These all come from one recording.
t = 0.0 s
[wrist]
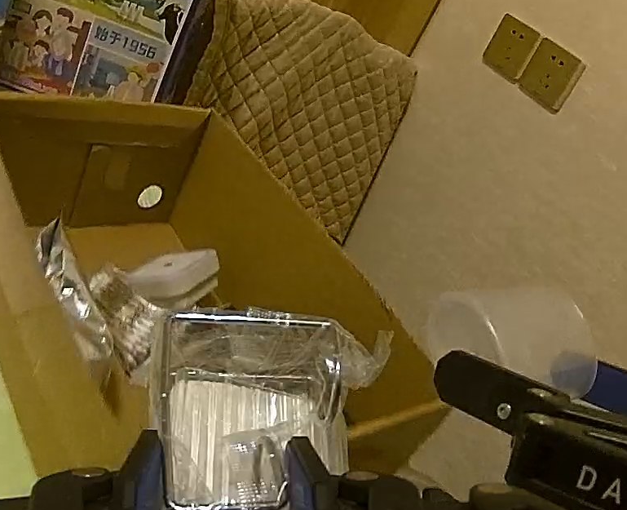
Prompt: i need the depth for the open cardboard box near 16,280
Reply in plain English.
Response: Seen from the camera, the open cardboard box near 16,280 lies at a depth of 307mm.

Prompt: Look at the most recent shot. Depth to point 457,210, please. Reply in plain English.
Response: Seen from the camera, point 457,210 lies at a depth of 938mm.

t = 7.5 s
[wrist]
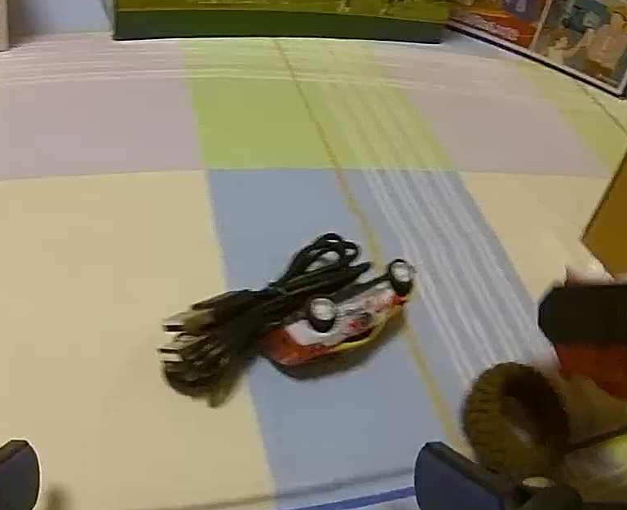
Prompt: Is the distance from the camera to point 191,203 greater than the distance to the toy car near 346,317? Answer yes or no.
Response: yes

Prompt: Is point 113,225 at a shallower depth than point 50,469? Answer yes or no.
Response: no

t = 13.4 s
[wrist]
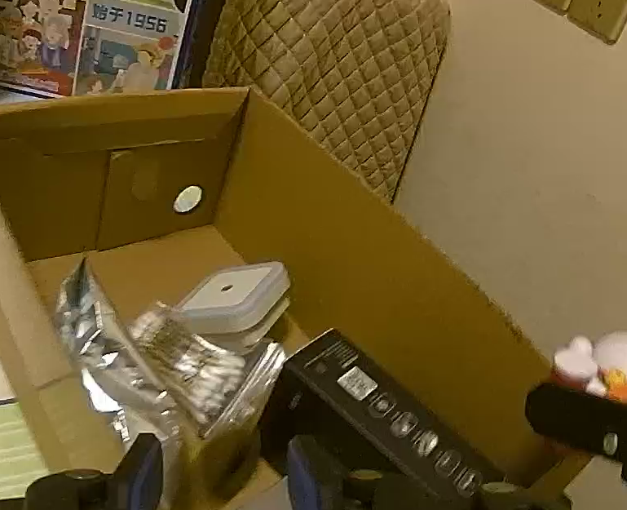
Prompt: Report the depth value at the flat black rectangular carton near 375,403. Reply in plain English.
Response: The range from the camera to the flat black rectangular carton near 375,403 is 297mm.

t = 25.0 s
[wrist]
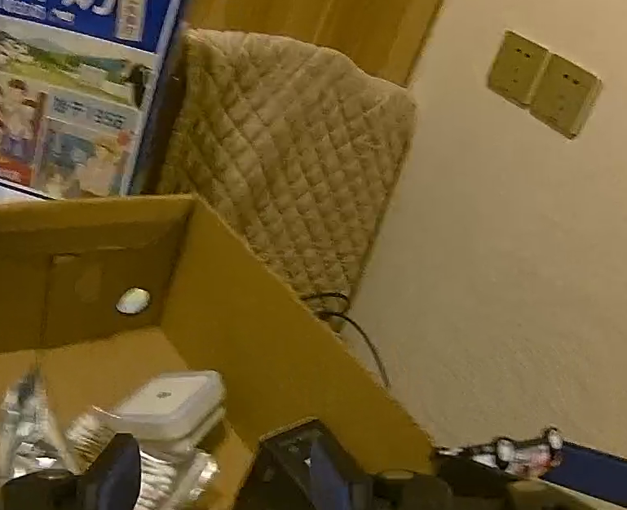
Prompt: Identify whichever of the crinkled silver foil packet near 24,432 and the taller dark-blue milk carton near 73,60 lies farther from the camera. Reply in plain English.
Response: Of the crinkled silver foil packet near 24,432 and the taller dark-blue milk carton near 73,60, the one farther from the camera is the taller dark-blue milk carton.

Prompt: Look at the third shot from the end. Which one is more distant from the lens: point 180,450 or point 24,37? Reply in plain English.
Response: Between point 180,450 and point 24,37, the greater distance from the camera belongs to point 24,37.

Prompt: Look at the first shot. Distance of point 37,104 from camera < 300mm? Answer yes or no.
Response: no

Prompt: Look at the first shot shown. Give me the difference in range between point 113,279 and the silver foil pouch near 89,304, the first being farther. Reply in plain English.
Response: With the silver foil pouch near 89,304 set to zero depth, point 113,279 sits at 57mm.

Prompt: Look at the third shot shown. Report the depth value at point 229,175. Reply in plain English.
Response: The estimated depth of point 229,175 from the camera is 468mm.

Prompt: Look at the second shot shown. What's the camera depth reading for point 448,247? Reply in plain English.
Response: The distance from the camera to point 448,247 is 287mm.

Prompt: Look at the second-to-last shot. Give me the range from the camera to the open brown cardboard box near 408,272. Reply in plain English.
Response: The estimated depth of the open brown cardboard box near 408,272 from the camera is 352mm.

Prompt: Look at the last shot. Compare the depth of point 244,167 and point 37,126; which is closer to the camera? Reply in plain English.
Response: Between point 244,167 and point 37,126, the one closer to the camera is point 37,126.

